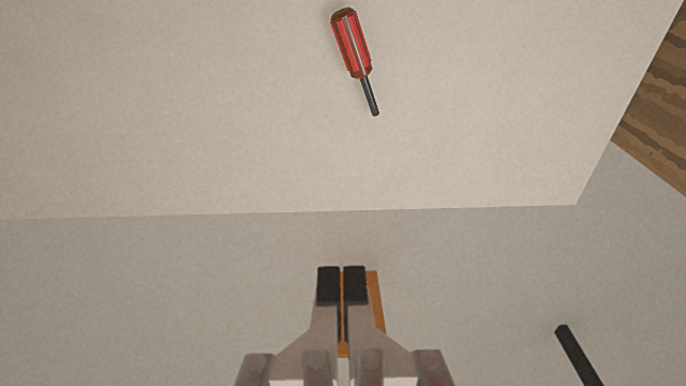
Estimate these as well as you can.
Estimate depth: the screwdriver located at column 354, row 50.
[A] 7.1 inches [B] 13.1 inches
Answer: B
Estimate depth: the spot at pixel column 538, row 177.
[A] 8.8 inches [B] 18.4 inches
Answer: B
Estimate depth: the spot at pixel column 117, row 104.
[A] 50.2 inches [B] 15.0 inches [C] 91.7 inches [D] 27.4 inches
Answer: B
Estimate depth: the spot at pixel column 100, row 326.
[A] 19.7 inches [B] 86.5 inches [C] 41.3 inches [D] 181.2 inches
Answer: B
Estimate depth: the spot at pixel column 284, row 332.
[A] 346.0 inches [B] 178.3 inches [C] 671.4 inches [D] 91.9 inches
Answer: D
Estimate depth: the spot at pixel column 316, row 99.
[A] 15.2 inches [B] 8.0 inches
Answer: A
